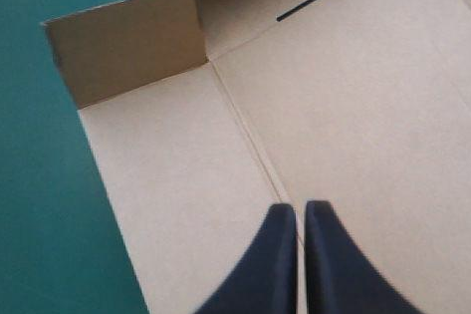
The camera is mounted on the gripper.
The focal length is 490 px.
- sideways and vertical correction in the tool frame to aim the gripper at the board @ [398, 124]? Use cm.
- Move the gripper 7.1 centimeters right and 5.6 centimeters down.
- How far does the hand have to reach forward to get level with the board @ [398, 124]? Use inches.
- Something like 8.2 inches.
